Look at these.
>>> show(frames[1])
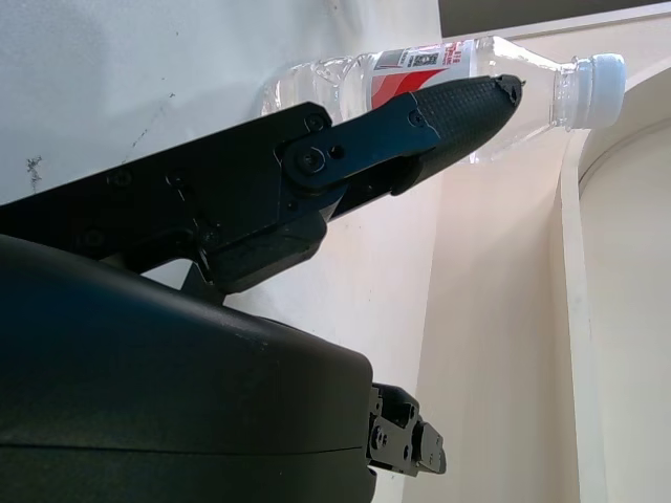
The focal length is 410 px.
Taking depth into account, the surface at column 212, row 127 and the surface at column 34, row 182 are 8.4 cm apart.
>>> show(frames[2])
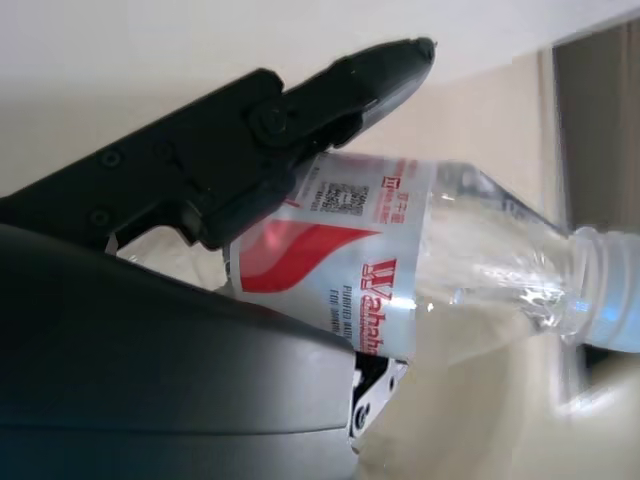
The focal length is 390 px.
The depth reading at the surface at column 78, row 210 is 6.8 cm.
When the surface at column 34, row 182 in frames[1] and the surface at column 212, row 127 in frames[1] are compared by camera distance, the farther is the surface at column 212, row 127 in frames[1].
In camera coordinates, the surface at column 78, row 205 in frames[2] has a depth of 6.8 cm.
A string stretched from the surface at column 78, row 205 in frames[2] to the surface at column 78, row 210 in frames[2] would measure 0.1 cm.
